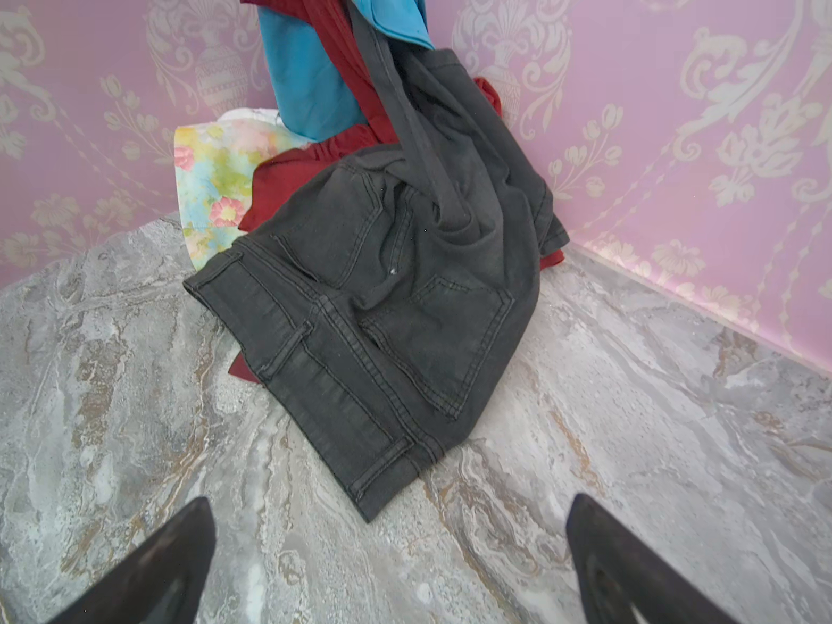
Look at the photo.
The lateral move that lines the hand up with the dark grey denim shorts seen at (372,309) is 10 millimetres to the left.
Measured along the approach axis, the fingertips are short of the dark grey denim shorts by 234 millimetres.
